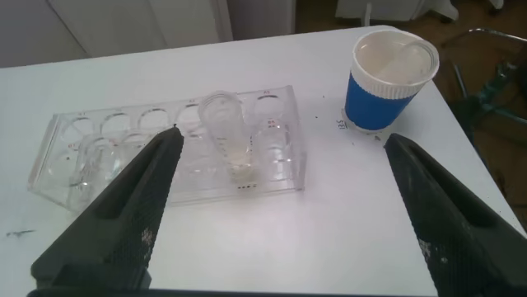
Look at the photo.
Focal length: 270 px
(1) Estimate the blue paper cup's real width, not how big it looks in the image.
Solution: 71mm.
